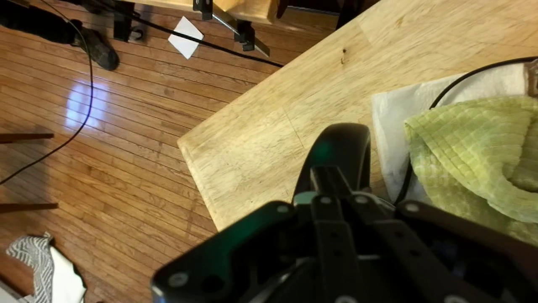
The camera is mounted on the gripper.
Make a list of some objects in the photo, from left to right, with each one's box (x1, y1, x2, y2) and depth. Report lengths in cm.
- gray patterned cloth: [6, 232, 54, 303]; 202.8 cm
- white cloth: [50, 246, 86, 303]; 193.9 cm
- black shoe: [72, 27, 119, 71]; 167.5 cm
- white paper sheet: [168, 16, 203, 59]; 153.7 cm
- black metal clamp: [234, 20, 256, 51]; 55.4 cm
- white paper towel: [372, 64, 527, 202]; 32.7 cm
- green cloth towel: [405, 96, 538, 246]; 27.1 cm

